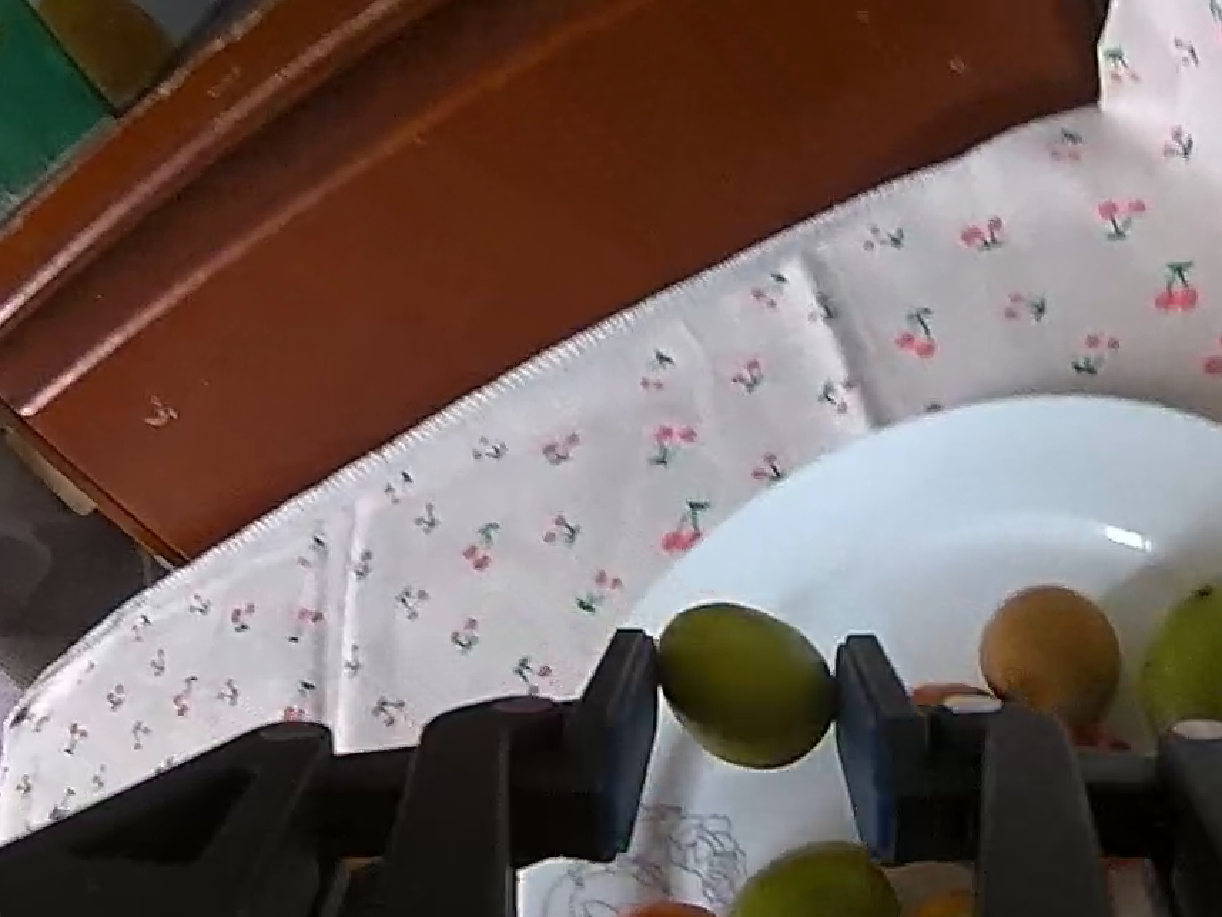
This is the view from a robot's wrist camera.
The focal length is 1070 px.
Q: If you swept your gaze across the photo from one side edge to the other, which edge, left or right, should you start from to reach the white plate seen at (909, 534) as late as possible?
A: left
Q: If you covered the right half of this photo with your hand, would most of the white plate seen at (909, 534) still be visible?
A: no
